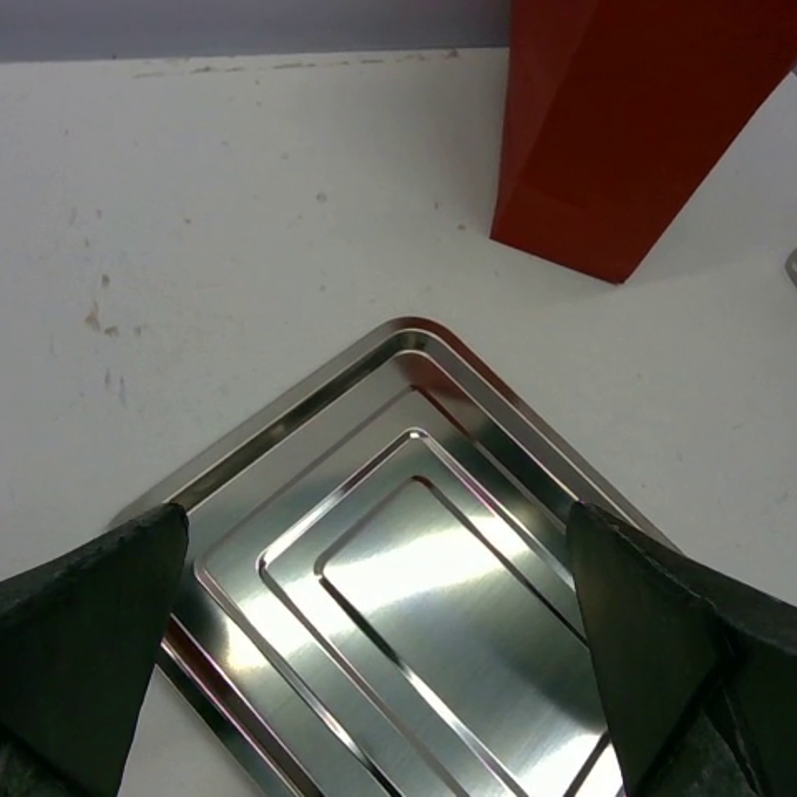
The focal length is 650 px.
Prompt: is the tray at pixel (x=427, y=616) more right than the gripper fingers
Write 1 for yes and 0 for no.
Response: 1

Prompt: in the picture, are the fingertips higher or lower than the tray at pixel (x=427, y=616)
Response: higher

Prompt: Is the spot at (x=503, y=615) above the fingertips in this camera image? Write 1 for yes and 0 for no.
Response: 0

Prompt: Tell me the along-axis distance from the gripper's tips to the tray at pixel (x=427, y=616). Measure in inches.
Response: 2.6

